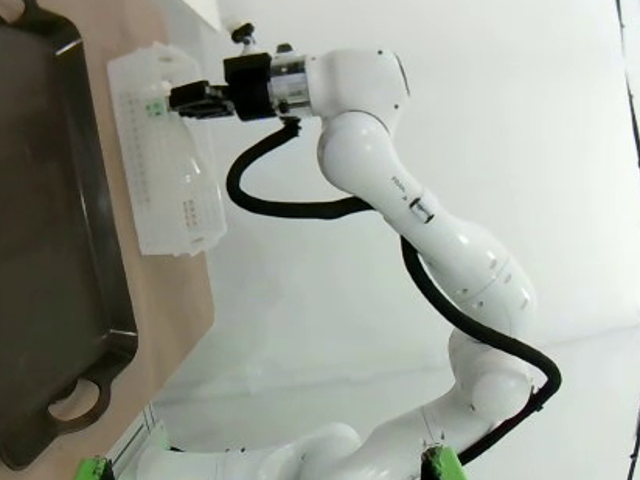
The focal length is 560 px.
Q: Depth of the tray at (17, 212) from the viewer? Answer in inches.
A: 17.8 inches
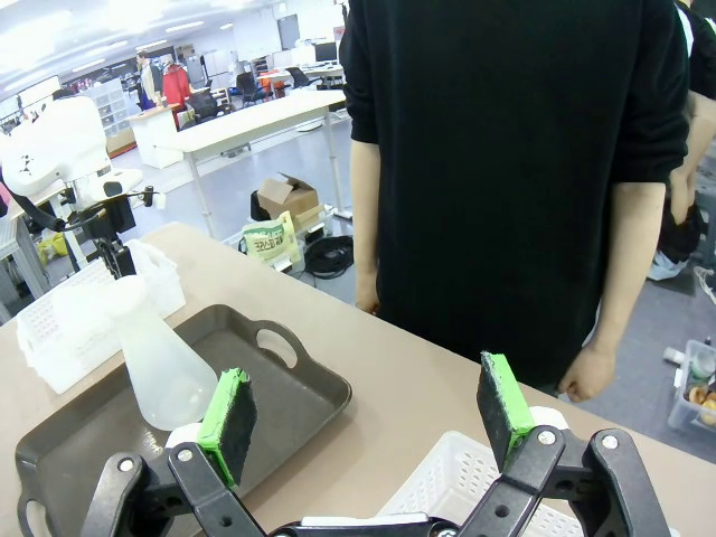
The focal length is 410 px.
Q: Depth of pixel (208, 244) from the viewer? Answer in inches.
A: 31.4 inches
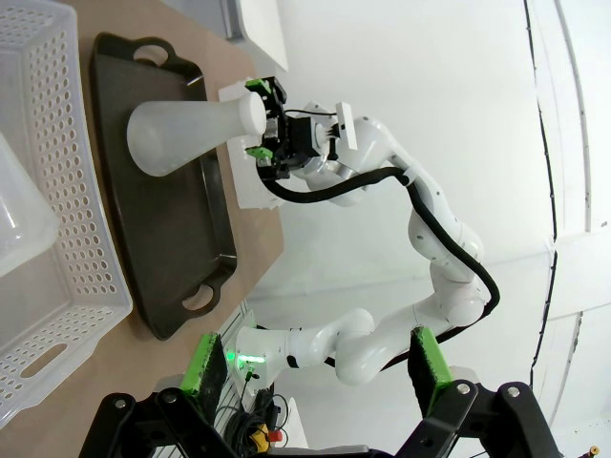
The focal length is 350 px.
Q: Depth of the upright flask at (181, 136) from the viewer? Answer in inches.
A: 15.4 inches
